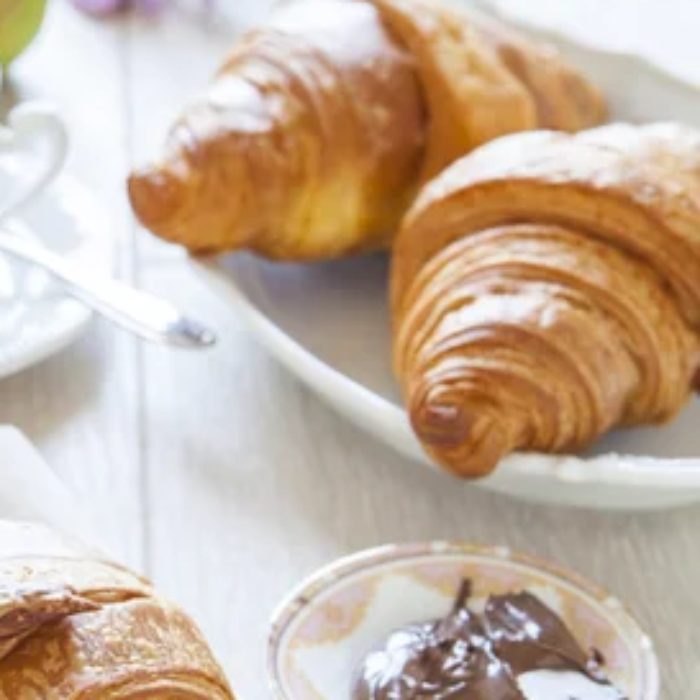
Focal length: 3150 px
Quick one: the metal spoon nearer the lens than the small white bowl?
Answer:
no
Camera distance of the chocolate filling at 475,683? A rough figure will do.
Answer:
0.72 metres
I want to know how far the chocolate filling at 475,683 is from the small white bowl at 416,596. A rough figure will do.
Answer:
0.04 metres
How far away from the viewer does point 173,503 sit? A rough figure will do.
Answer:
0.83 metres
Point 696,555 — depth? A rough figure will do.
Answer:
0.81 metres
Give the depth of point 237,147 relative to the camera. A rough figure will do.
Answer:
0.87 metres
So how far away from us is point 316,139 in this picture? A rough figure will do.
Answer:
0.88 metres
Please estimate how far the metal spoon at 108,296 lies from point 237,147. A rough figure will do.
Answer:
0.05 metres
